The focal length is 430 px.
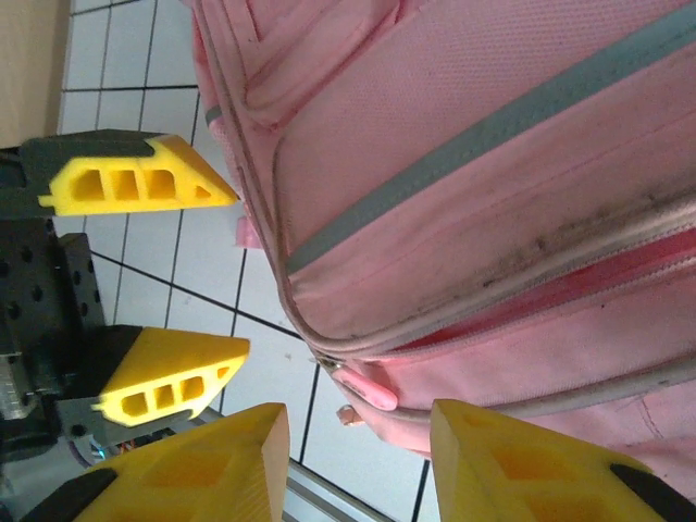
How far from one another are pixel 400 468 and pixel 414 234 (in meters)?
0.196

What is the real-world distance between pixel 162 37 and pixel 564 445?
527mm

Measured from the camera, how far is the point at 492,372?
15.9 cm

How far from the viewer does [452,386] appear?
0.169 meters

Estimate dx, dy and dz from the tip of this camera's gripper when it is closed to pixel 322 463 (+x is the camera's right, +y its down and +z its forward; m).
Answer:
(-0.021, 0.118, 0.236)

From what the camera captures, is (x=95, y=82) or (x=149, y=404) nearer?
(x=149, y=404)

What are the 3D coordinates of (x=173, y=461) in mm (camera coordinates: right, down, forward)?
(-28, 32, 70)

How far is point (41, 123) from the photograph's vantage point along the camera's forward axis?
2.093 ft

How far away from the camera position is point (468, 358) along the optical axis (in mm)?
162

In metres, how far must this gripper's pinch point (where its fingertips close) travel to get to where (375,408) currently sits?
0.104

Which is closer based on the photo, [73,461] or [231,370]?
[231,370]

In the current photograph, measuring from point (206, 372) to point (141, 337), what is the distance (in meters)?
0.046

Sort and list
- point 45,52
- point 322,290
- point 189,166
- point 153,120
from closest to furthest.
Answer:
point 189,166 < point 322,290 < point 153,120 < point 45,52

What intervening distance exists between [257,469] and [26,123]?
76.0cm

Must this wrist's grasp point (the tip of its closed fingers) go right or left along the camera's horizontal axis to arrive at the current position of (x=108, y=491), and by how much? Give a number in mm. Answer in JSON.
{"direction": "left", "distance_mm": 35}

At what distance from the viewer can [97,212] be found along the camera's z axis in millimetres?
150

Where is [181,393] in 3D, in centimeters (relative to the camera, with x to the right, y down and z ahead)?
(-7.3, 5.6, 18.7)

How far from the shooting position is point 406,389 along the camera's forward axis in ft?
0.600

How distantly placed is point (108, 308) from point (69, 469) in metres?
0.250

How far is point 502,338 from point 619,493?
0.100 metres

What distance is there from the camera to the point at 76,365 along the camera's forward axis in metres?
0.189

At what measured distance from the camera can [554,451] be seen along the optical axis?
0.068 meters

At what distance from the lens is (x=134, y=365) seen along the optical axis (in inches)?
7.42

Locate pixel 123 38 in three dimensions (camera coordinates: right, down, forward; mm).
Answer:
(-263, -266, 499)

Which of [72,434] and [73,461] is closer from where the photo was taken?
[72,434]

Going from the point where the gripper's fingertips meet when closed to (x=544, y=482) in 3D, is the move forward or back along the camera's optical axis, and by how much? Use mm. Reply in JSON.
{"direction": "back", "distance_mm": 33}

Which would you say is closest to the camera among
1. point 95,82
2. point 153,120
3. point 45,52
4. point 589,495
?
point 589,495
